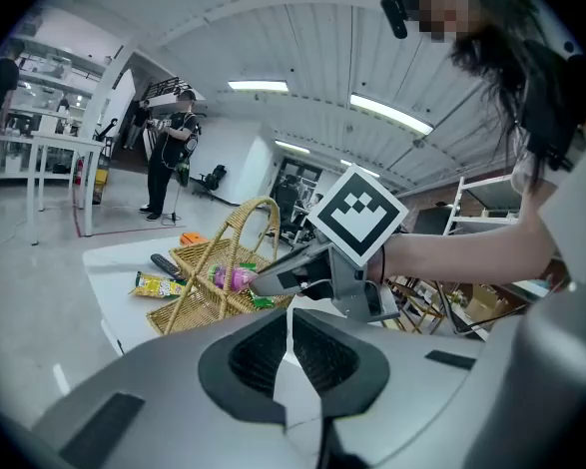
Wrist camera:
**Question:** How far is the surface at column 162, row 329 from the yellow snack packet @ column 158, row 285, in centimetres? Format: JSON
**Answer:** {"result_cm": 15.7}

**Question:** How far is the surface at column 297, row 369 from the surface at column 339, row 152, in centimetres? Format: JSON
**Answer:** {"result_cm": 500.5}

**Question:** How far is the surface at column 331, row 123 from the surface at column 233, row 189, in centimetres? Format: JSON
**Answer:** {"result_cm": 321.9}

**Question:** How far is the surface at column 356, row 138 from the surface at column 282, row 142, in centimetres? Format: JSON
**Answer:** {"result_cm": 225.0}

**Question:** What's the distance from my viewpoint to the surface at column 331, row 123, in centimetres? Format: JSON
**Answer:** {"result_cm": 293.9}

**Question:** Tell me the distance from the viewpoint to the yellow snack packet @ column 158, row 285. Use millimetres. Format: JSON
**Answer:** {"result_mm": 318}

